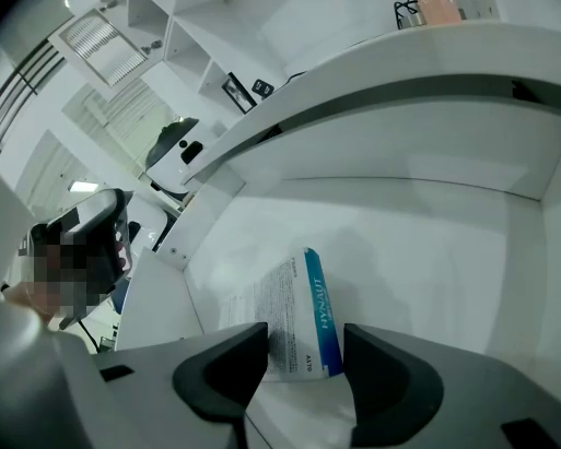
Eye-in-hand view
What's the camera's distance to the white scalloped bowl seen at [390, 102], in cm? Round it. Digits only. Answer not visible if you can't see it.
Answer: not visible
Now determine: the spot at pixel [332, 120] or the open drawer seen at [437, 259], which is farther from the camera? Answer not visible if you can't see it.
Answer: spot at pixel [332, 120]
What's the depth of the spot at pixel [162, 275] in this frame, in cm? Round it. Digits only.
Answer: 30
